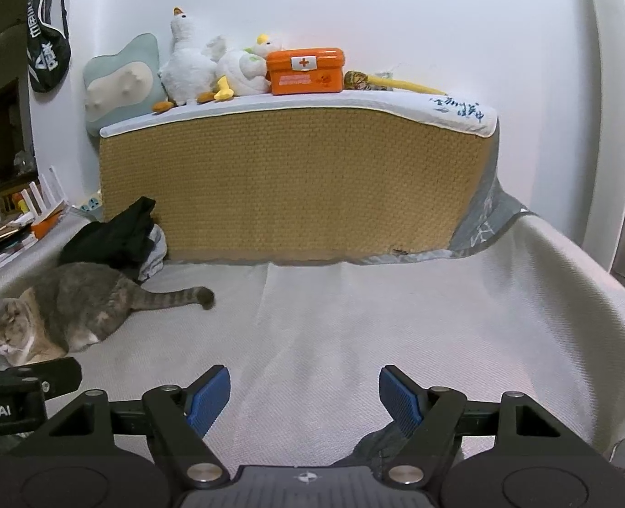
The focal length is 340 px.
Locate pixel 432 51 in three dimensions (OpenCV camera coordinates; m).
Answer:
(0.351, -0.610, 0.839)

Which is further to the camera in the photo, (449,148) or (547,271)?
(449,148)

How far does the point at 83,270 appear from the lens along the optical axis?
0.60 m

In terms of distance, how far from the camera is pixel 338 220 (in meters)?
0.88

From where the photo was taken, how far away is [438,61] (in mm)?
851

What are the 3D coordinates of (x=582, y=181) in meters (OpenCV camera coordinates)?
(0.956, -0.292, 0.917)

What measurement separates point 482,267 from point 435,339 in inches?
11.39

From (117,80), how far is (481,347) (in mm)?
1176

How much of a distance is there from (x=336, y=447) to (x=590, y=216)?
1.02 metres

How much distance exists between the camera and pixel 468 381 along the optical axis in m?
0.49

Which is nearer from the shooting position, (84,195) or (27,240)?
(27,240)

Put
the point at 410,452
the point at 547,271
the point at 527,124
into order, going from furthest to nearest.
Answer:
the point at 527,124 → the point at 547,271 → the point at 410,452

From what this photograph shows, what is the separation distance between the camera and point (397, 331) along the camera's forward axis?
62.5cm

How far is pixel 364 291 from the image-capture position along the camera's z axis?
2.444 feet

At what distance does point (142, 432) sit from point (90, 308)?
2.106ft

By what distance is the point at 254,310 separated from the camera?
2.299 feet

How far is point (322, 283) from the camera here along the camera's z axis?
2.572 feet

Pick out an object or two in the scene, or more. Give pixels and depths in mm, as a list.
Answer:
- orange first-aid box [306,71]: 781 mm
- grey bed cover [395,316]: 666 mm
- upright mattress [299,176]: 857 mm
